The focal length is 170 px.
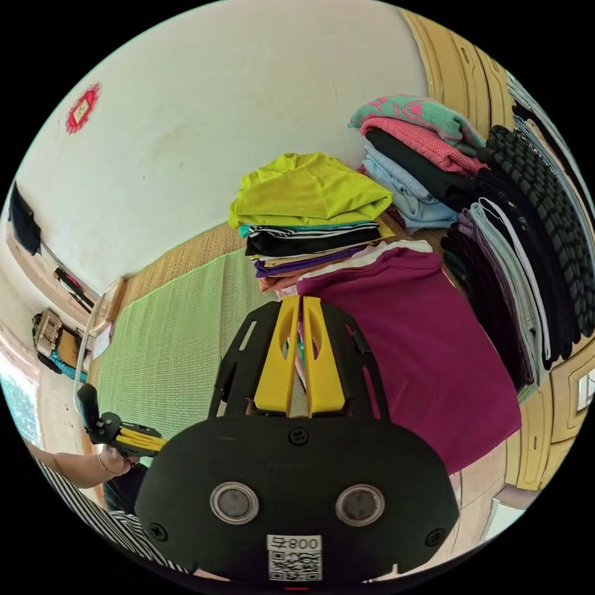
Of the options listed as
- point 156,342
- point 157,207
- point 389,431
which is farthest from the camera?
point 157,207

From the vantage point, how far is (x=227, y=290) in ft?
1.839

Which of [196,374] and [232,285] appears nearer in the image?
[196,374]

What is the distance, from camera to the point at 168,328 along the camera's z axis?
55.6cm

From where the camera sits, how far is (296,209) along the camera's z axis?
0.368m

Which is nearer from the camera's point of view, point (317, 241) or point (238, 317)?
point (317, 241)

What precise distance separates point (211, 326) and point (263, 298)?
0.189 m

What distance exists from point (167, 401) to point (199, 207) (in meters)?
0.876

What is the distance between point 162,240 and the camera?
80.8cm

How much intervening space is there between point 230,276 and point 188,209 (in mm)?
529

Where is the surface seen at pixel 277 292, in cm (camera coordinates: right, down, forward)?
(-6.1, -2.8, 46.6)

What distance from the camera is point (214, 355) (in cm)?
44.7

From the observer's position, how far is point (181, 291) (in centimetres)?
64.3

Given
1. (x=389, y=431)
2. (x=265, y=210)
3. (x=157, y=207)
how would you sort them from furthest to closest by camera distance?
1. (x=157, y=207)
2. (x=265, y=210)
3. (x=389, y=431)

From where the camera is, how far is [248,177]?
51.2 cm

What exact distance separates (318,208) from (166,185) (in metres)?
0.795

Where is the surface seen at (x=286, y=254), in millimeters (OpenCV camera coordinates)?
(-34, -111, 393)

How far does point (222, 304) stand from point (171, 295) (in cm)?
34.1

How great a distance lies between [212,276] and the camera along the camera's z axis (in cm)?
62.6

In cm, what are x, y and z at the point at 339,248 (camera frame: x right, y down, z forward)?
(9.6, -13.3, 41.5)

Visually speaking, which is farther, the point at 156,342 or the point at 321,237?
the point at 156,342

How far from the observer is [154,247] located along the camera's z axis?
0.824 m

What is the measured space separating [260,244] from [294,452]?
1.281 feet
